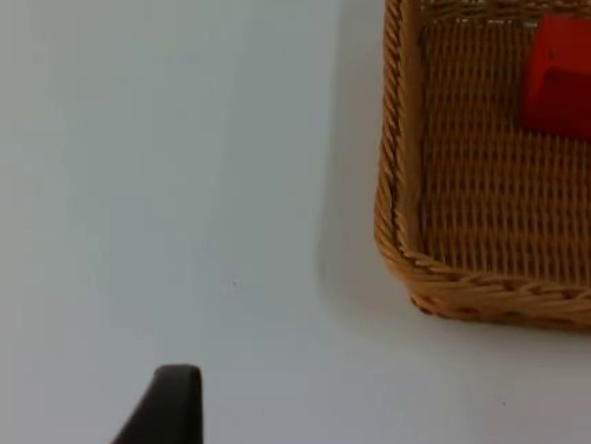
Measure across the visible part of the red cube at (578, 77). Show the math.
Physical span ≈ 6.8 cm
Endpoints: (567, 135), (589, 21)
Apparent span = √((589 − 567)² + (135 − 21)²) = 116 px
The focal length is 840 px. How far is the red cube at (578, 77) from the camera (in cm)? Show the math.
Distance from the camera = focal length × physical span / apparent span = 840 × 6.8 / 116 = 49.2 cm
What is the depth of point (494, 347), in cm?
44.7
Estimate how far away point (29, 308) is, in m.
0.466
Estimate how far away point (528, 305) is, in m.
0.393
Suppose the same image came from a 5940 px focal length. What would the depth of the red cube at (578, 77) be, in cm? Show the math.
Distance from the camera = focal length × physical span / apparent span = 5940 × 6.8 / 116 = 348.2 cm
